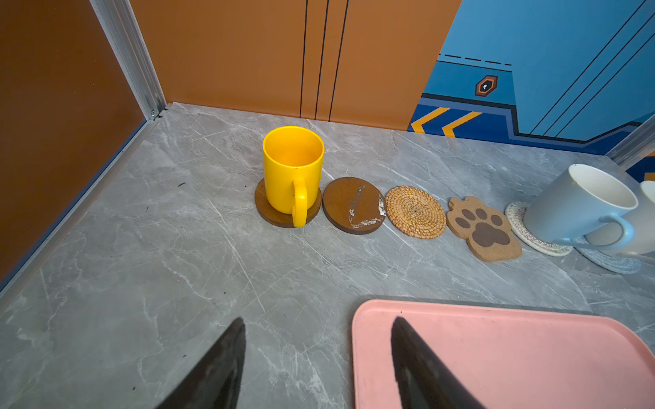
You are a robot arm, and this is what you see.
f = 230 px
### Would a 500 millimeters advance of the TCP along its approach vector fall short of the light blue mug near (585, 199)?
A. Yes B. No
B

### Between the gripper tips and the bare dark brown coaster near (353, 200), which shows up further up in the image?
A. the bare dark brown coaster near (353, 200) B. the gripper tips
A

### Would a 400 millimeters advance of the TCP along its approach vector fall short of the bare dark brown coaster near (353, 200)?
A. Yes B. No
B

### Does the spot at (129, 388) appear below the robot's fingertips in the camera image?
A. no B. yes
B

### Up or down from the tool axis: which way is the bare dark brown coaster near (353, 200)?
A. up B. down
B

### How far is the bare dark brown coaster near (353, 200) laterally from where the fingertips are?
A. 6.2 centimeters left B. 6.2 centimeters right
B

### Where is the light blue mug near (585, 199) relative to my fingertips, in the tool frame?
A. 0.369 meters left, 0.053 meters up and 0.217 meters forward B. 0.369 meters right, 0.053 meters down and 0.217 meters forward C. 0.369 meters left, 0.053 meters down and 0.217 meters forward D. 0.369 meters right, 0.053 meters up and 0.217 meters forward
B

